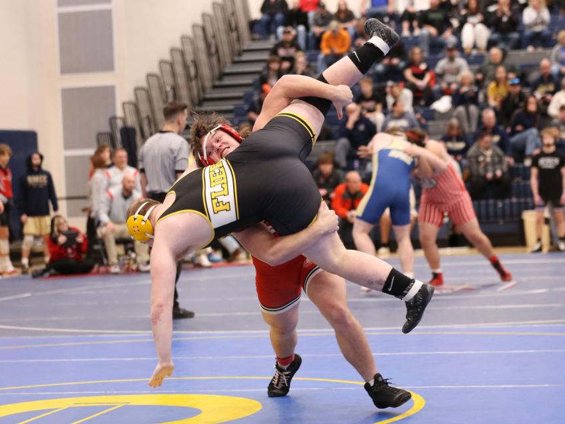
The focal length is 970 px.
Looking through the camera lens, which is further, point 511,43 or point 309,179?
point 511,43

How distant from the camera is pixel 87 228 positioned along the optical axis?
1430 cm

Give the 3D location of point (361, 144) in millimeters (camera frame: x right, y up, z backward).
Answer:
(1301, 1120, -16016)

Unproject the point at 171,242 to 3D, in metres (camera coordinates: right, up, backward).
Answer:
(-0.47, -0.13, -4.07)

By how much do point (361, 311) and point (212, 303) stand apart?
5.87 ft

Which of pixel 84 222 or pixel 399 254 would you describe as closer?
pixel 399 254

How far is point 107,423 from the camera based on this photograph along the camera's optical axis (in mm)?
4367

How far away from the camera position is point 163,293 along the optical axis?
13.1ft

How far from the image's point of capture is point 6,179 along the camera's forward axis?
14928 millimetres

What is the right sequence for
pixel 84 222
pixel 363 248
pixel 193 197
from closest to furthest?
1. pixel 193 197
2. pixel 363 248
3. pixel 84 222

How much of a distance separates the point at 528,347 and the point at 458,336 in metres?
0.68

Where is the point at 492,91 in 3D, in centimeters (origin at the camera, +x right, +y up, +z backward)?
(364, 209, -1681)

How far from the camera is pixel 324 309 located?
14.8 ft

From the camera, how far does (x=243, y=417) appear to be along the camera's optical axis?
4.43 meters

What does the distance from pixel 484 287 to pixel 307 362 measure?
4159 mm

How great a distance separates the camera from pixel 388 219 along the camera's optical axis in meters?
14.7

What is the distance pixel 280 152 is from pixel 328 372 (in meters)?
1.79

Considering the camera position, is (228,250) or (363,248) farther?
(228,250)

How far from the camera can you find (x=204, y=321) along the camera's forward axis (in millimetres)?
8148

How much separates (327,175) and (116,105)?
6.09m

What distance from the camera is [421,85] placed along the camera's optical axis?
57.0ft

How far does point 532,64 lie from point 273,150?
1497 centimetres

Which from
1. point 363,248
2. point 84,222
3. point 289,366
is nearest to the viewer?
point 289,366
